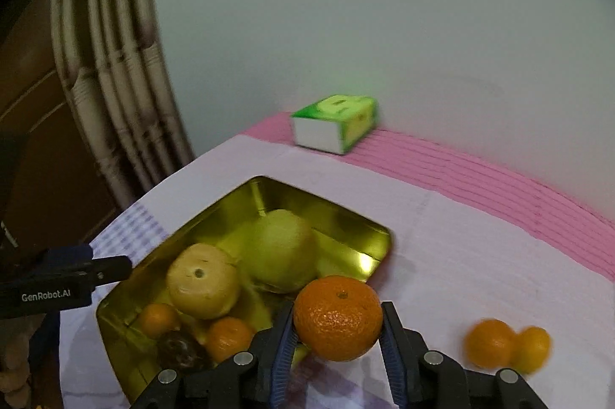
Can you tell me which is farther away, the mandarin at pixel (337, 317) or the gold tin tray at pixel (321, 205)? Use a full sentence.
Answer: Ranking the mandarin at pixel (337, 317) and the gold tin tray at pixel (321, 205) by depth, the farther comes out as the gold tin tray.
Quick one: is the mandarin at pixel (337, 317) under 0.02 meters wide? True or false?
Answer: False
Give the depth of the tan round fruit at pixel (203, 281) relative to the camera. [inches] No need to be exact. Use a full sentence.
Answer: The tan round fruit at pixel (203, 281) lies at roughly 7 inches from the camera.
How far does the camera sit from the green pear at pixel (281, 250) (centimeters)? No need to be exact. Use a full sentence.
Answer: The estimated depth of the green pear at pixel (281, 250) from the camera is 19 centimeters.
